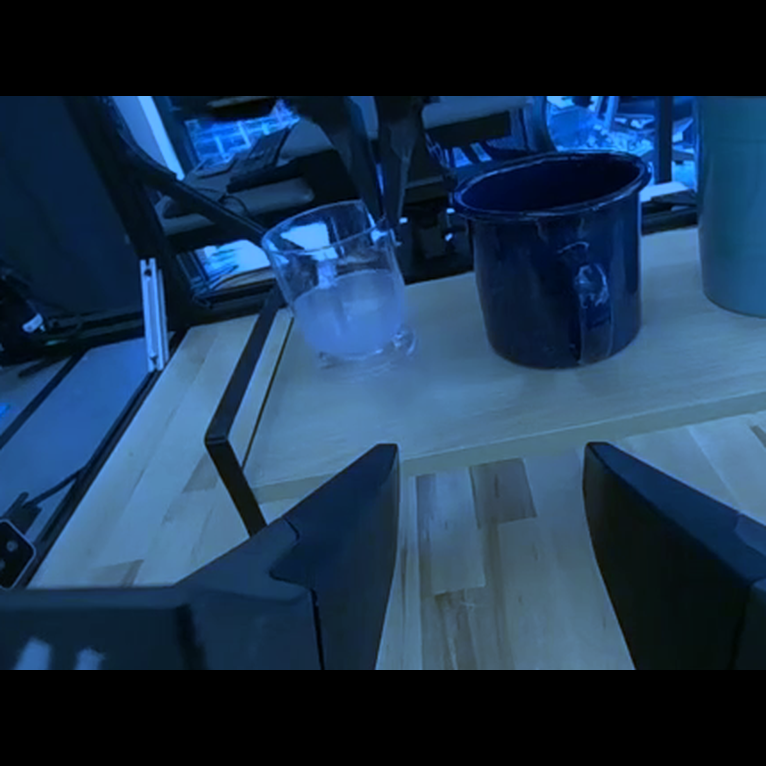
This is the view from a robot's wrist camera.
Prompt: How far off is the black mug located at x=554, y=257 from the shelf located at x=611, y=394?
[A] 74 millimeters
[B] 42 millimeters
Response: A

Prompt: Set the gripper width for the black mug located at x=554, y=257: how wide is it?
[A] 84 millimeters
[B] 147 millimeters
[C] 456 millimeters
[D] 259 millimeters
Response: A

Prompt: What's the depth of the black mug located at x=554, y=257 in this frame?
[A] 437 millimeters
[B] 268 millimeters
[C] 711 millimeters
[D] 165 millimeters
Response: B

